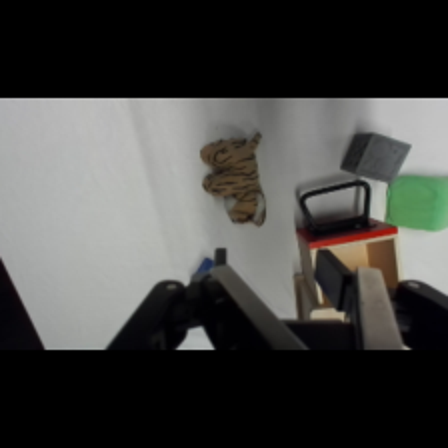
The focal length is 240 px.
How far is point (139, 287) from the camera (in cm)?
46.5
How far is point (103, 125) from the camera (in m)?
0.380
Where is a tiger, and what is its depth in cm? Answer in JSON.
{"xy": [235, 181], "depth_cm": 33.6}
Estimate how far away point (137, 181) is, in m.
0.404
